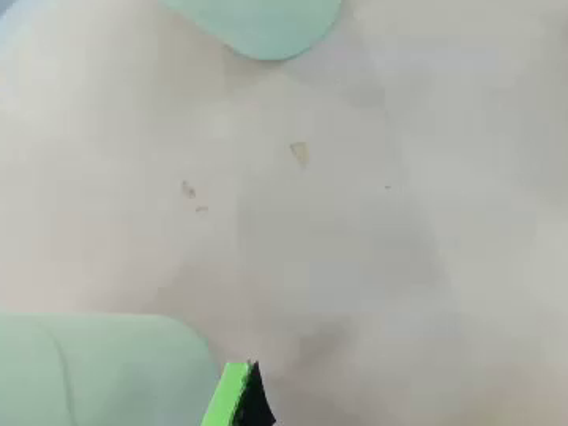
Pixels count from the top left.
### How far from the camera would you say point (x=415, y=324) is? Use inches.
9 in

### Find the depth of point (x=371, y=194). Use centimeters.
25 cm

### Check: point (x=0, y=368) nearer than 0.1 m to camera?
no

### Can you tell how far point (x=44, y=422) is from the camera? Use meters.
0.14 m

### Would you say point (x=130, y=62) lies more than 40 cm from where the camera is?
no

